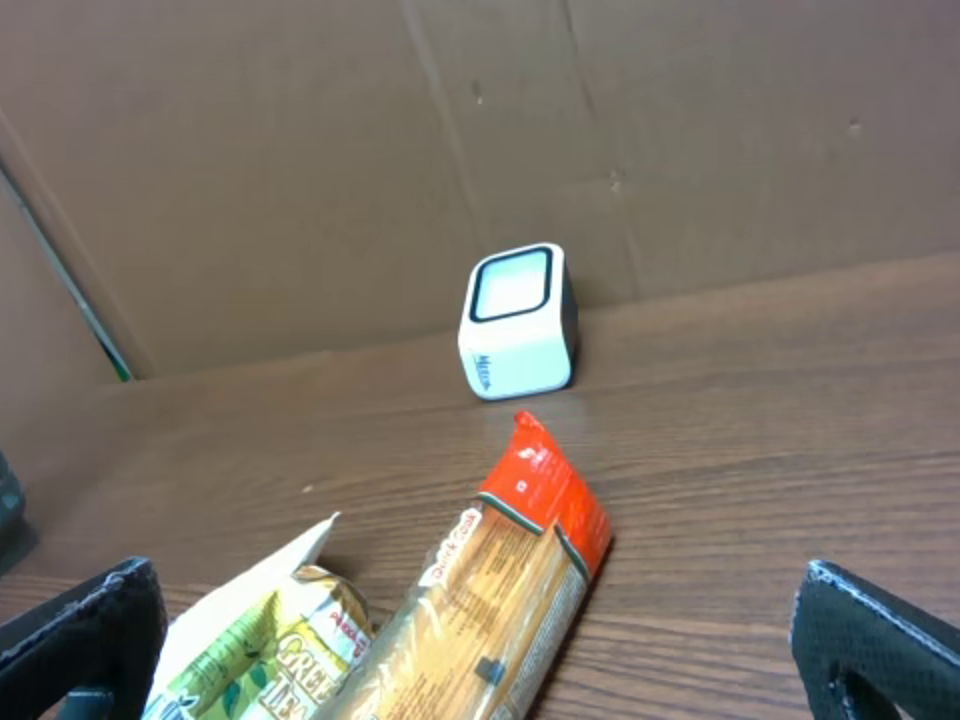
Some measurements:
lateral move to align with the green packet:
left: 103 millimetres
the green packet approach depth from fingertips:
157 millimetres
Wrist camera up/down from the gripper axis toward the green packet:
down
